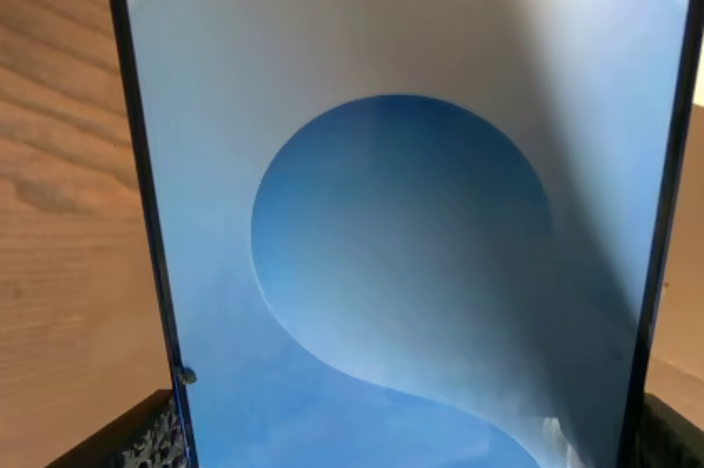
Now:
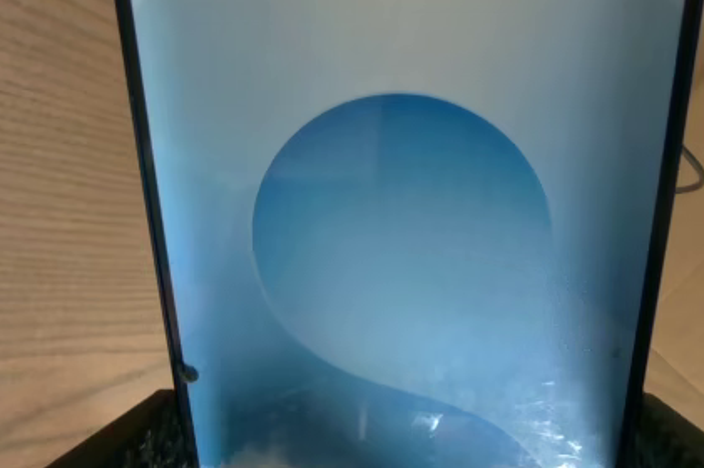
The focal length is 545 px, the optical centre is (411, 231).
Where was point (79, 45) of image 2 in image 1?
[148, 270]
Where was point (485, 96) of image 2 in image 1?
moved
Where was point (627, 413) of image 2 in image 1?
on the gripper
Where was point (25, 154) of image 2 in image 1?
[128, 334]
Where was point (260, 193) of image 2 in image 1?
moved
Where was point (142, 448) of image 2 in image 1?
on the gripper
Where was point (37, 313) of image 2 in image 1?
hidden
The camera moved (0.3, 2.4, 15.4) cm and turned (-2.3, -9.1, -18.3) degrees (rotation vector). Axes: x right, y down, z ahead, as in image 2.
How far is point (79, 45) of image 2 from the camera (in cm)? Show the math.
In image 1: (148, 270)
Lens distortion: small
With the camera's turn undone = (148, 270) rotated by (2.3, 9.1, 18.3) degrees = (251, 180)
Parallax in x = 251 − 79 = 172 px
Pixels from centre = 251 − 411 = -160 px
Depth = (focal length × move right − pixels from centre × move ahead) / parallax = (545 × 0.3 − (-160) × 15.4) / 172 = (163.5 − (-2464)) / 172 = 2627.5 / 172 = 15.3 cm
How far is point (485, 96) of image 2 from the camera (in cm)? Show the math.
In image 1: it moved, so can't triangulate
Depth by eye ≈ 7.2 cm
